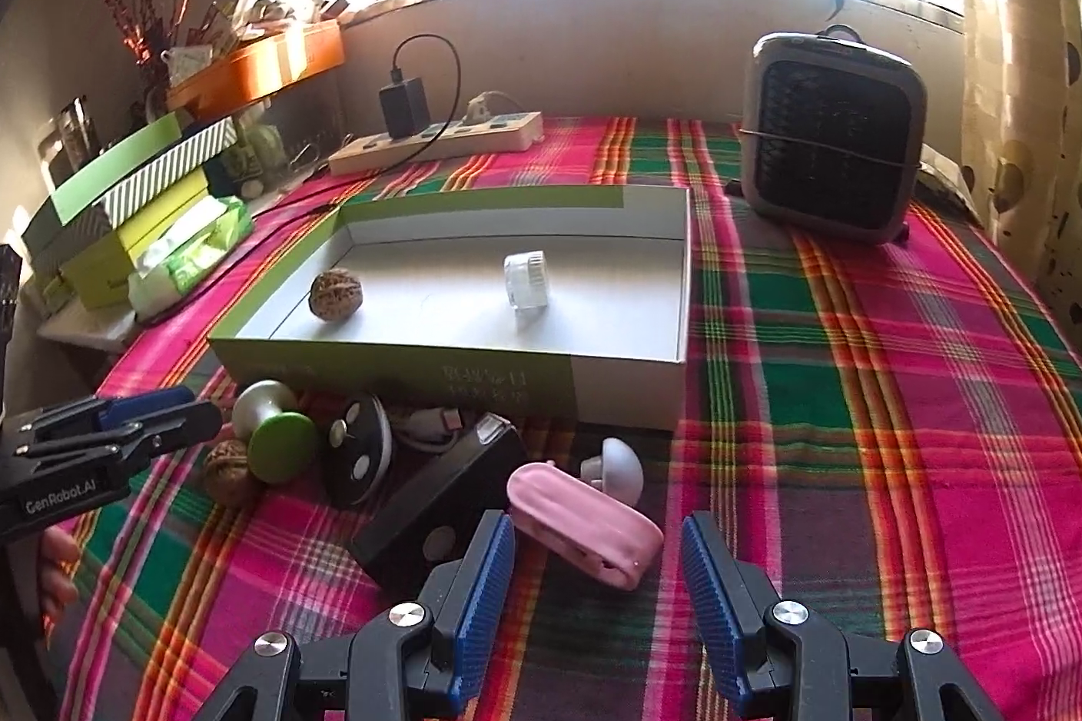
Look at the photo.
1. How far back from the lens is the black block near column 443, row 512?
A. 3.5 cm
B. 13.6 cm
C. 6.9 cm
B
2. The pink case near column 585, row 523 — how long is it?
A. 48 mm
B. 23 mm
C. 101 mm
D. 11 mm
A
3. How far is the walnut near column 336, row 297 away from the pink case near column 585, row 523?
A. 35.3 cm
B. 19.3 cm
B
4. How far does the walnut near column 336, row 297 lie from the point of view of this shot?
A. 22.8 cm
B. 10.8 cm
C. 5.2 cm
A
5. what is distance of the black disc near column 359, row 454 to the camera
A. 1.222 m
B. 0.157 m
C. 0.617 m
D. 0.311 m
B
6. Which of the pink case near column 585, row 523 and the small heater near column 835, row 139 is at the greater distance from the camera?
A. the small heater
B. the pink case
A
